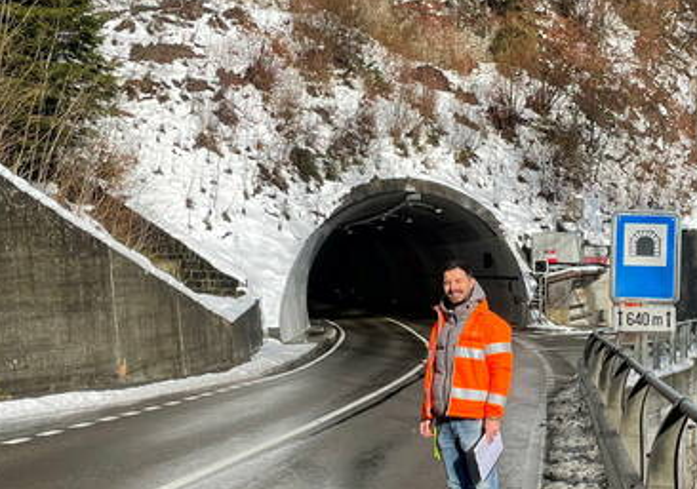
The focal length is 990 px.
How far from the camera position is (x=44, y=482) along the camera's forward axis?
370 inches

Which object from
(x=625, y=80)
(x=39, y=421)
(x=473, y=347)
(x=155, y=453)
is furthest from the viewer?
(x=625, y=80)

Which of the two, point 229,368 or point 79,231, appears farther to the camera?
point 229,368

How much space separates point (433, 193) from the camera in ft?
129

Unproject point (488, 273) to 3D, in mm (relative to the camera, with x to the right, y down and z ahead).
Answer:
(6422, 1328, 45873)

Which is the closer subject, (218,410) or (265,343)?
(218,410)

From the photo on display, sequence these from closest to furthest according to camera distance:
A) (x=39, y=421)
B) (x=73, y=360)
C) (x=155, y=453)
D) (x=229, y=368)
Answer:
(x=155, y=453) < (x=39, y=421) < (x=73, y=360) < (x=229, y=368)

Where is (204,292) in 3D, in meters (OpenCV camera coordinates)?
(-4.50, 1.49, 30.83)

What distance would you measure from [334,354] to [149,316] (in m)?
8.38

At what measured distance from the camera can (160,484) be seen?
929 cm

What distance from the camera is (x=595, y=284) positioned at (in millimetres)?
43265

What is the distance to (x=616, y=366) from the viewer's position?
418 inches

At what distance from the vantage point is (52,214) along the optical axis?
1811 cm

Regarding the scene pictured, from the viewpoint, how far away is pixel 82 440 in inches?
485

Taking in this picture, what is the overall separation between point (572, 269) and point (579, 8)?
20.6 meters

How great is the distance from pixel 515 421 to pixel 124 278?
9.28m

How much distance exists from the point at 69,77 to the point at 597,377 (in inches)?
638

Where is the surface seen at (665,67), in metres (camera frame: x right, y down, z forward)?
(17.99, -10.05, 57.37)

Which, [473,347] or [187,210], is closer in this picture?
[473,347]

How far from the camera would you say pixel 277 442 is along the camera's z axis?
40.1 feet

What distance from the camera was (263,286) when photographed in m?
34.7

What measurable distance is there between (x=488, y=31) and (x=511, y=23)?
1.32 meters

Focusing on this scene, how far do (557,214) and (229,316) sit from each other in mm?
22358
